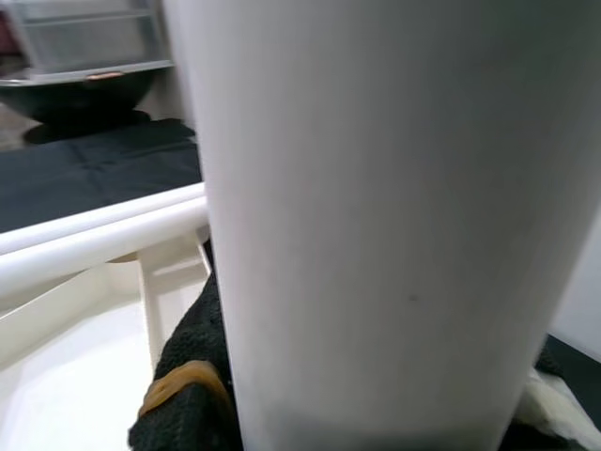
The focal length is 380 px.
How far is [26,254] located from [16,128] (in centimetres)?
67.1

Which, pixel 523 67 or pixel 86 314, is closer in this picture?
pixel 523 67

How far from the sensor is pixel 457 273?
45mm

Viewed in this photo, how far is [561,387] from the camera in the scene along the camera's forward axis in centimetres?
6.7

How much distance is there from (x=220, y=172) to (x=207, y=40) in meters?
0.02

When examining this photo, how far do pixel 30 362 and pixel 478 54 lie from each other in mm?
260

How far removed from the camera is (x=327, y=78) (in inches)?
1.51

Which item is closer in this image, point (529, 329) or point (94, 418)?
point (529, 329)

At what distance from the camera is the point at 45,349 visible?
0.22m

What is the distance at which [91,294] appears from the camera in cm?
24.6

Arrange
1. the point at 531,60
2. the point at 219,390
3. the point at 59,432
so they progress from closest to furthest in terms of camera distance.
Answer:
1. the point at 531,60
2. the point at 219,390
3. the point at 59,432

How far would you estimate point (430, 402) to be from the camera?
5.5cm

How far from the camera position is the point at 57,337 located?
0.23m

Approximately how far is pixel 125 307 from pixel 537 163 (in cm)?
25.8

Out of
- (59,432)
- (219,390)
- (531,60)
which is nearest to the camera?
(531,60)

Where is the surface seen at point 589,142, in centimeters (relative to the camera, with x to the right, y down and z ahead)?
(3.2, -0.9, 4.1)

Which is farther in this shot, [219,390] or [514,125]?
[219,390]

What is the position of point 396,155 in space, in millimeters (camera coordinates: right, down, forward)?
(10, -7, 40)

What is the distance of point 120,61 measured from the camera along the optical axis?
733 mm

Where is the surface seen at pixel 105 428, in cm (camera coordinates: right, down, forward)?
(-9.3, 9.7, 18.0)

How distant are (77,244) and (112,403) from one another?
0.10m

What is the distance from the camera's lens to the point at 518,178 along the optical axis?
0.134ft
